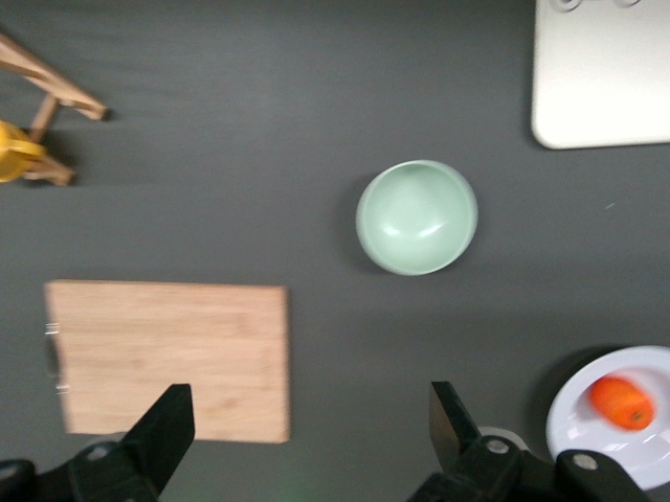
Question: I want to know how far the plate near (586, 433) is from the camera.
1. 0.865 m
2. 0.572 m
3. 1.310 m
Answer: 2

Question: Estimate how far the plate near (586, 433) lies from the orange near (620, 404) in the physical scene.
1. 0.048 m
2. 0.083 m
Answer: 2

Question: Distance from the spot at (128, 198) to the spot at (438, 19)?
1. 0.954 m
2. 0.454 m
3. 2.004 m
Answer: 2

Question: Give me the range from the camera to the orange near (620, 404).
1. 0.517 m
2. 0.242 m
Answer: 1

Question: Please report the distance between the lens and the spot at (8, 183).
1. 2.752 m
2. 0.544 m
3. 1.603 m
4. 0.934 m
Answer: 2

Question: What's the distance from my viewpoint to the spot at (438, 19)?
1. 0.479 m
2. 1.131 m
3. 0.312 m
4. 0.736 m
Answer: 1

Question: Please estimate how far the spot at (558, 83) lies from the spot at (492, 98).
1. 0.035 m
2. 0.077 m
3. 0.169 m
4. 0.016 m
Answer: 2

Question: What's the depth of the spot at (492, 98) in this frame?
1. 0.984 m
2. 0.495 m
3. 0.249 m
Answer: 2

